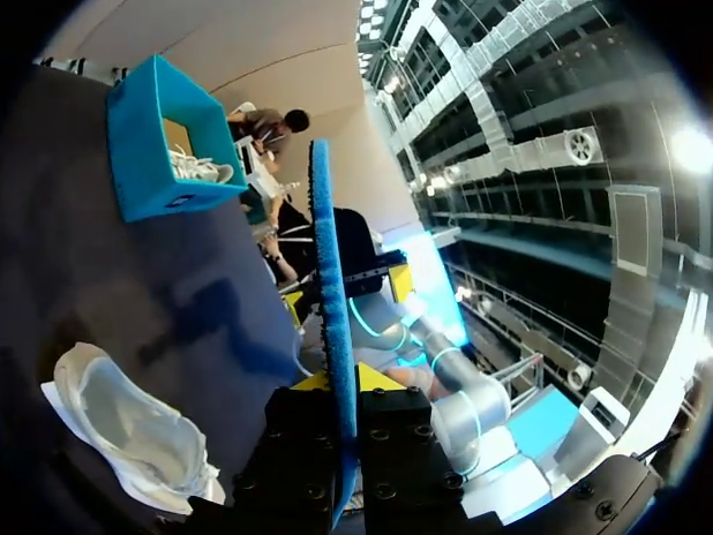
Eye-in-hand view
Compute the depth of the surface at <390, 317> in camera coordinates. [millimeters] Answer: Approx. 463 millimeters.
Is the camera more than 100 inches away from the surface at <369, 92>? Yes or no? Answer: Yes.
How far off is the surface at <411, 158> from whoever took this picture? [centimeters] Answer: Approx. 645.5 centimeters.
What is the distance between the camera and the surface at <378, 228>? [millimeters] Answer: Approx. 2350 millimeters.
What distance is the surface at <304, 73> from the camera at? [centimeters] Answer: Approx. 173.7 centimeters.
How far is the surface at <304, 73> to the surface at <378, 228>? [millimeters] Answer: Approx. 1745 millimeters.
